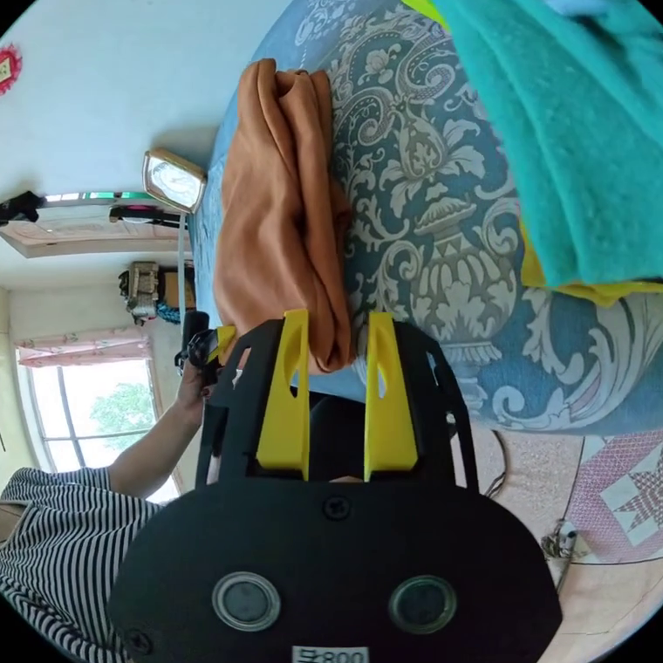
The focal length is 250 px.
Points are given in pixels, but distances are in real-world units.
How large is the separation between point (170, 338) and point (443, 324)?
4373mm

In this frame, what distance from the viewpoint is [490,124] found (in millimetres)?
126

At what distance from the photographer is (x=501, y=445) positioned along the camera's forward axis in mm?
756

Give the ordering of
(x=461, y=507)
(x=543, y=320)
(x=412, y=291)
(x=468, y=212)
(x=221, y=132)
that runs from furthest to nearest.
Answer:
1. (x=221, y=132)
2. (x=412, y=291)
3. (x=468, y=212)
4. (x=543, y=320)
5. (x=461, y=507)

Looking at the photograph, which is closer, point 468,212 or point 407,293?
point 468,212

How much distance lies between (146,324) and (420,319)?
172.11 inches

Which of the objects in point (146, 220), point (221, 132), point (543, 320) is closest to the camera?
point (543, 320)

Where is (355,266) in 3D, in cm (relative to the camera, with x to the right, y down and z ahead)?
(2.7, -7.5, 27.5)

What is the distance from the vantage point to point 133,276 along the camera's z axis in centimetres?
253.6

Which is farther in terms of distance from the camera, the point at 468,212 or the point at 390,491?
the point at 468,212

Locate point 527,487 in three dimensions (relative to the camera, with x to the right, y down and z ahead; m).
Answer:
(0.739, 0.609, 0.641)

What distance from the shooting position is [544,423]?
13.4 cm

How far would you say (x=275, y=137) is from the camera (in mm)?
249

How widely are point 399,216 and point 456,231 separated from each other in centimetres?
6.6

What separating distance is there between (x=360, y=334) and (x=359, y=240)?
0.352ft

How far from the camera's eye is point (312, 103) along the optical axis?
245 millimetres

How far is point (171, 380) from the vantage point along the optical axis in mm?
3561

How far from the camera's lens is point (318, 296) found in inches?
9.90

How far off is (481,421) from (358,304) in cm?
17.2

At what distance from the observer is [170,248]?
2581 millimetres

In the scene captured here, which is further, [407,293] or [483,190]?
[407,293]

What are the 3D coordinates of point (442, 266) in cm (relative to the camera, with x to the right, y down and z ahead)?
(9.3, -5.4, 18.7)

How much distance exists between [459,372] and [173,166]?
67.88 inches
